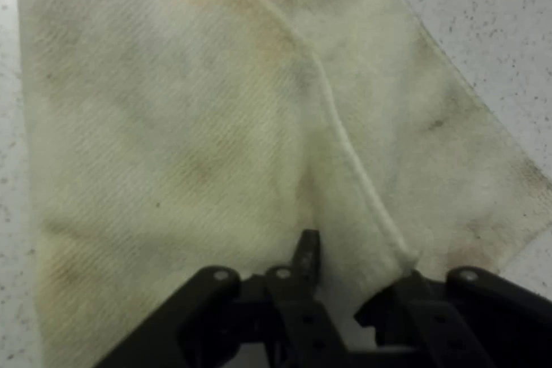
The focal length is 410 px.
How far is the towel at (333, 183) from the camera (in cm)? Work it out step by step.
Physical size ≈ 22.1 cm
Edges: (32, 201), (539, 172)
Size in the image = √((539 − 32)² + (201 − 172)²) = 508 px
Depth = focal length × physical size / size in the image = 410 × 22.1 / 508 = 17.8 cm
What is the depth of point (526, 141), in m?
0.193
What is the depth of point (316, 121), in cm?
16.9
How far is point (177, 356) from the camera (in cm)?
9.2
